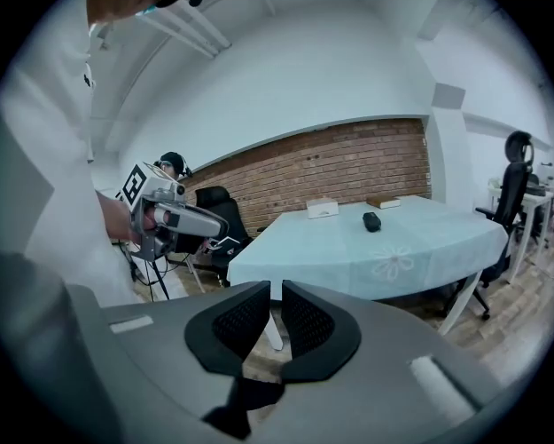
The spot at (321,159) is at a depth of 105.8cm.
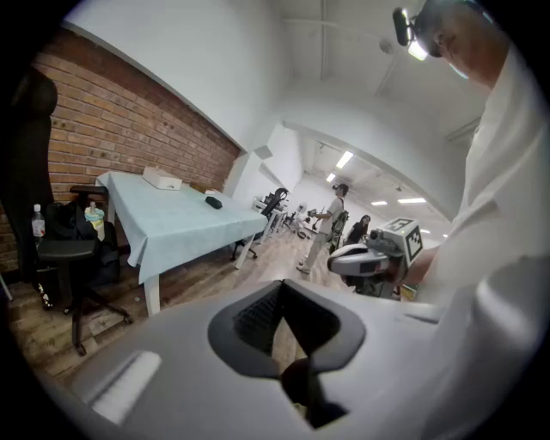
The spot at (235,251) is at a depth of 188.9cm.
